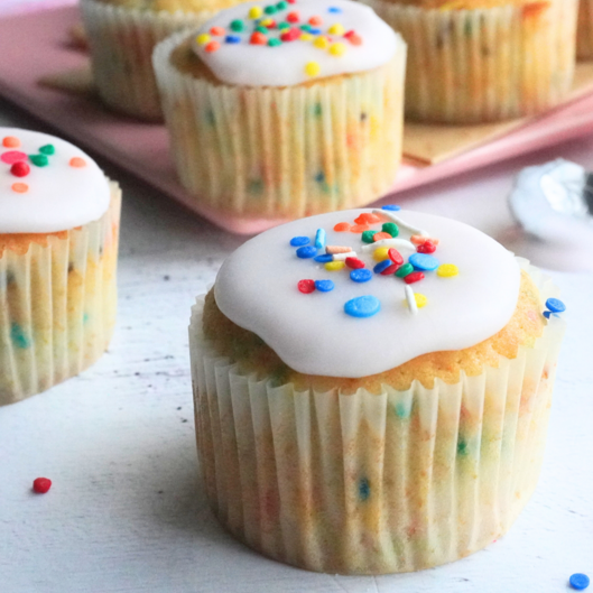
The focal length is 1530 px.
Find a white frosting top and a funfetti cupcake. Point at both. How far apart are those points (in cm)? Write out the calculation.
White frosting top: pixel (397, 297), depth ≈ 27.1 cm
Funfetti cupcake: pixel (371, 389), depth ≈ 26.4 cm
Offset across the image ≈ 1.6 cm
Depth offset = 27.1 − 26.4 = 0.7 cm
Straight-line distance = √(offset across the image² + depth offset²) = √(1.6² + 0.7²) = 1.7 cm
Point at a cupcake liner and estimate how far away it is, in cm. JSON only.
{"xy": [371, 459], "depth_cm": 26.8}
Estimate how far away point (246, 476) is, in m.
0.280
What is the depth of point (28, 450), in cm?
31.7
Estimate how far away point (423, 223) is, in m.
0.299
